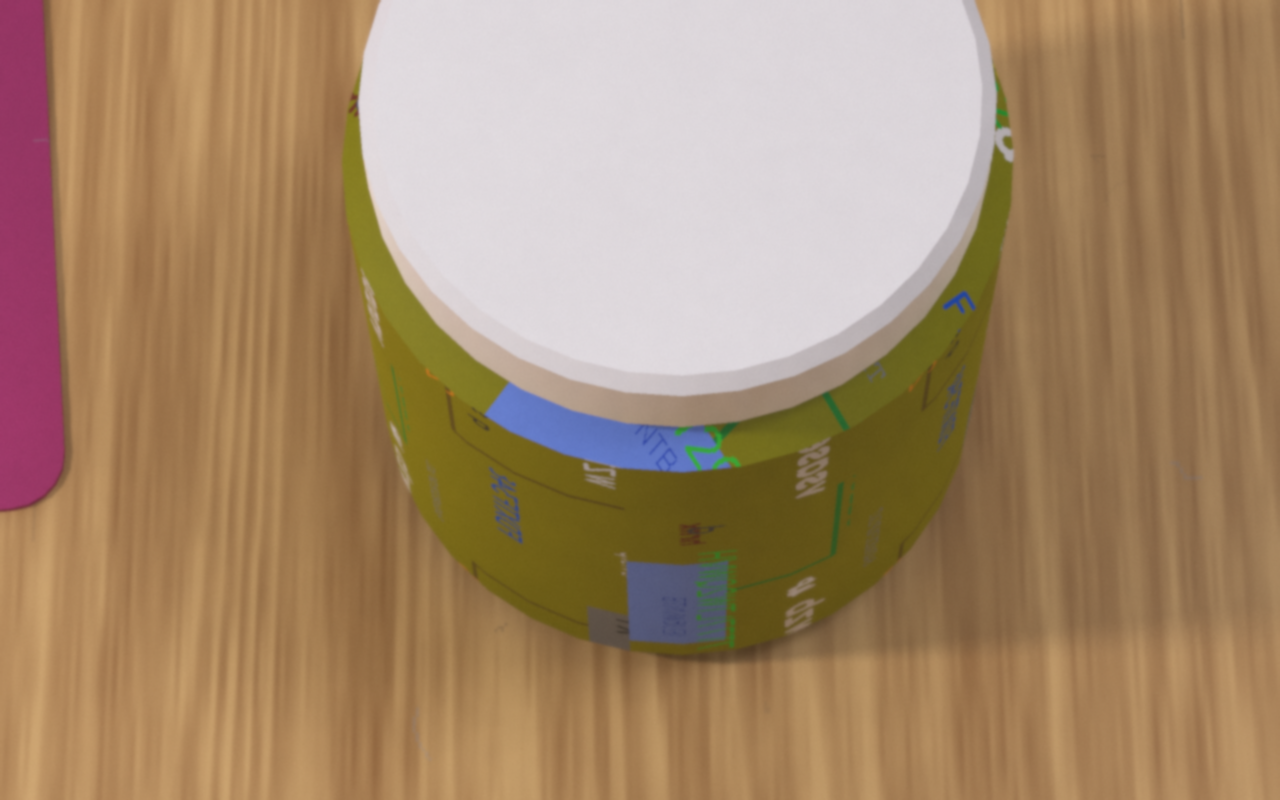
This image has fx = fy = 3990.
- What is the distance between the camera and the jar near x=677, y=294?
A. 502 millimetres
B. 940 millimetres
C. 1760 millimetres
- A
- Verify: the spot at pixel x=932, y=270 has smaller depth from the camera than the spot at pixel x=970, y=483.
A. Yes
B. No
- A
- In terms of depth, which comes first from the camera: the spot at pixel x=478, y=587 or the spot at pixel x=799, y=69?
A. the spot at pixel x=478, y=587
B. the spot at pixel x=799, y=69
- B
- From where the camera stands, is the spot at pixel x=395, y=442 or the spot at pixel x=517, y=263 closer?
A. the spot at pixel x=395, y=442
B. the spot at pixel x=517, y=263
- B
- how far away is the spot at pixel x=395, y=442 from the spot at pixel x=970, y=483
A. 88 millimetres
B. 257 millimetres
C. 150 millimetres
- A
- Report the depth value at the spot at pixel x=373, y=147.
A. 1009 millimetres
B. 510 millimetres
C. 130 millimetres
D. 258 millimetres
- B
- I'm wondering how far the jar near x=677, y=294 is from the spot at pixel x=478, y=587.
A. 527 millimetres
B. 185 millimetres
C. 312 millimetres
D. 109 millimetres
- D
